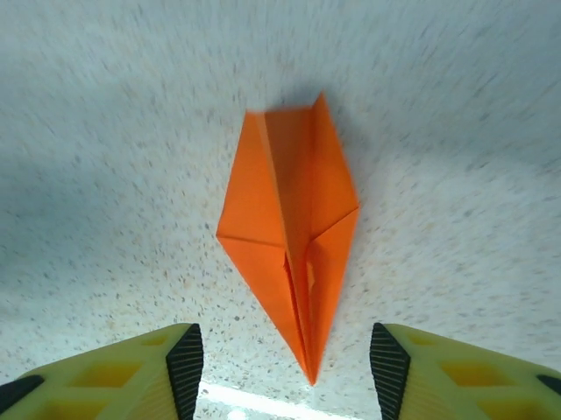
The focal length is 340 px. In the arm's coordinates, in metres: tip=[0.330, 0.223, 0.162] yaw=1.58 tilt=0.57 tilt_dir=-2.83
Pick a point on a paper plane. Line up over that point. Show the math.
Paper plane: at (293, 237)
Where the gripper would land: (326, 281)
Offset right in the picture ≈ -0.021 m
Offset up in the picture ≈ 0.031 m
Picture right, in the arm's axes = (cos(yaw), sin(yaw)) = (cos(1.58), sin(1.58)) = (-0.009, 1.000)
Picture up, in the arm's axes = (-sin(yaw), cos(yaw)) = (-1.000, -0.009)
Move = offset right · picture right + offset up · picture up = -0.021 · (-0.009, 1.000) + 0.031 · (-1.000, -0.009) = (-0.031, -0.021) m
Target = tip + move = (0.330, 0.223) + (-0.031, -0.021) = (0.299, 0.202) m
Distance to move = √((-0.031)² + (-0.021)²) = 0.037 m
Lined up already (within 0.02 m)? 0.037 ≥ 0.02, so no
